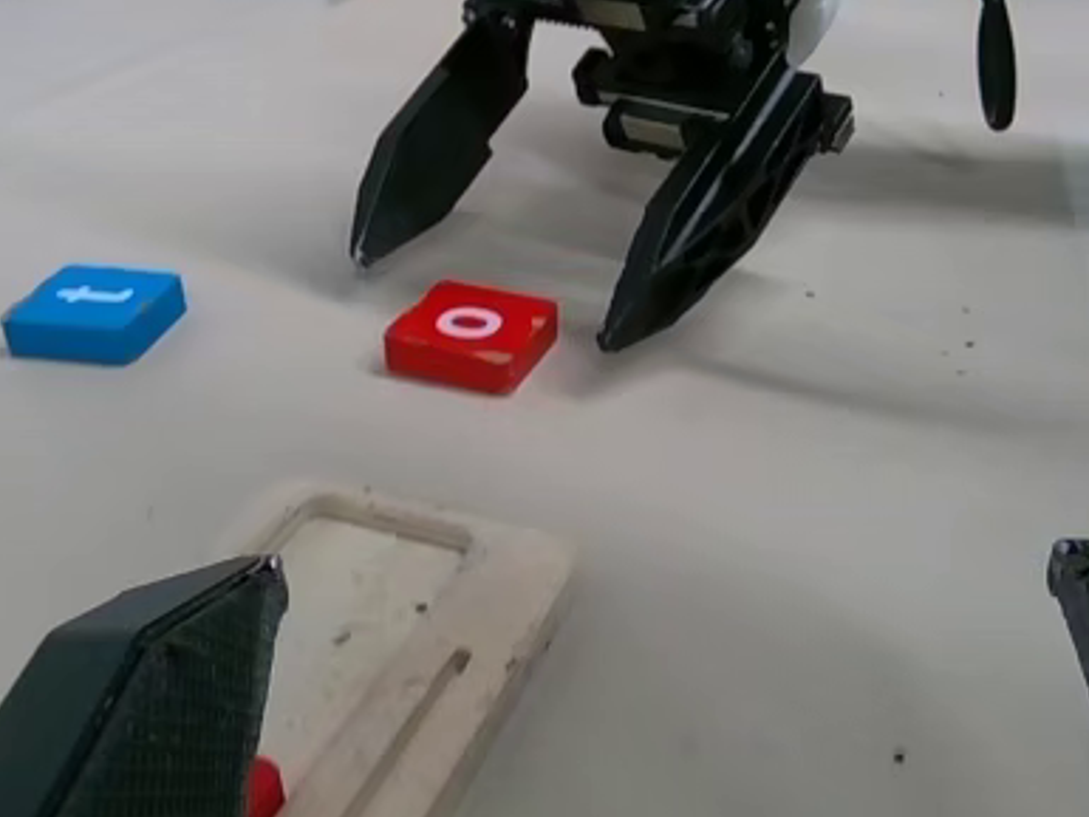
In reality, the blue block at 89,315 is 37 millimeters wide.
